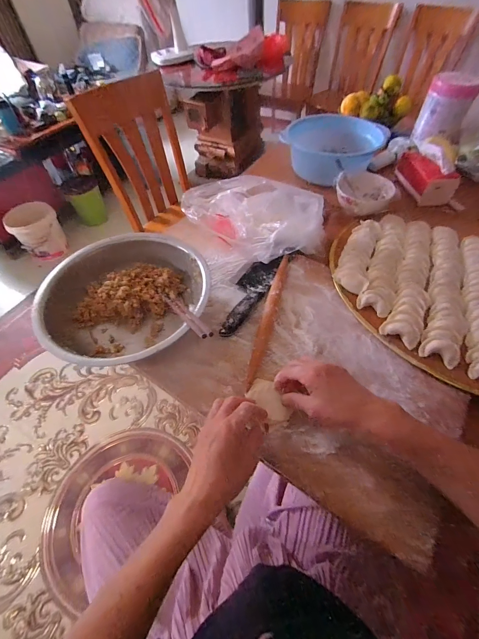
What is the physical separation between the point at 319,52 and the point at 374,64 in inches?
16.23

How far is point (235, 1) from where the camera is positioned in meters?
1.848

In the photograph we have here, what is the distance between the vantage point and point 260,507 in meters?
0.651

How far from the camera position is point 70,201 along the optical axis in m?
1.778

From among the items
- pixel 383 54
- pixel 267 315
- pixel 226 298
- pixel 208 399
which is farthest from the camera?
pixel 383 54

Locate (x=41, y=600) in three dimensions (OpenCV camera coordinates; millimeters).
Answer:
(-585, 828, 833)

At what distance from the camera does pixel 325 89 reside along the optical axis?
209.6 centimetres

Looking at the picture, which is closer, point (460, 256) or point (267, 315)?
point (267, 315)

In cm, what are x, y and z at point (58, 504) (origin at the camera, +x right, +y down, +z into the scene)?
(-63.3, 64.4, 98.5)

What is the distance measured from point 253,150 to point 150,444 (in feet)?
6.521

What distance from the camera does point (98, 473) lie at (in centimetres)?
104.1

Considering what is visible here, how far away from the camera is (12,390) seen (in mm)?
1242

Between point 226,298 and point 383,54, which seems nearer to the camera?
point 226,298

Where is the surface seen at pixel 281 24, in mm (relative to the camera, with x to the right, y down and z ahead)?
(300, -2109, 2017)

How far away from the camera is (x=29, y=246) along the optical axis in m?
1.638

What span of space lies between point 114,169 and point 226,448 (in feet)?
3.803

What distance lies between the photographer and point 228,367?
1.458 ft

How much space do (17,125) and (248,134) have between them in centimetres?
136.6

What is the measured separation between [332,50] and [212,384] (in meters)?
2.535

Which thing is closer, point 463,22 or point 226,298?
point 226,298

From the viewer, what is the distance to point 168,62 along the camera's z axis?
5.604 feet

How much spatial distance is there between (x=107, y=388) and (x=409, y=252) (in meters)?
1.208

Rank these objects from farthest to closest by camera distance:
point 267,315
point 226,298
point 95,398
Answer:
point 95,398 > point 226,298 > point 267,315
